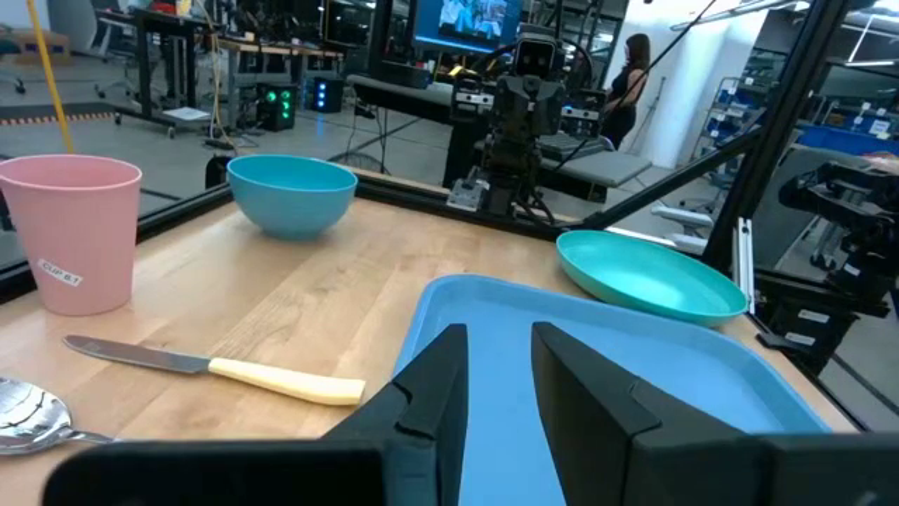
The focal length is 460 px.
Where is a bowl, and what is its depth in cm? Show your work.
Pixel: (295, 190)
Edge pixels: (234, 193), (349, 202)
Apparent size = √((349 - 234)² + (202 - 193)²) = 115 px
Real size ≈ 12.7 cm
Distance from the camera = focal length · real size / apparent size = 460 · 12.7 / 115 = 50.8 cm
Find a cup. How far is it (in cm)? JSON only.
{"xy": [70, 191], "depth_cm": 30.3}
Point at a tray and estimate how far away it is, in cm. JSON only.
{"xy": [691, 360], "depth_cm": 48.3}
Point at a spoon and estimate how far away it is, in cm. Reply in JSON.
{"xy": [35, 419], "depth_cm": 23.8}
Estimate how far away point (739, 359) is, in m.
0.48
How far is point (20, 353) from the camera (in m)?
0.30
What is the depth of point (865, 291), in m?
0.72
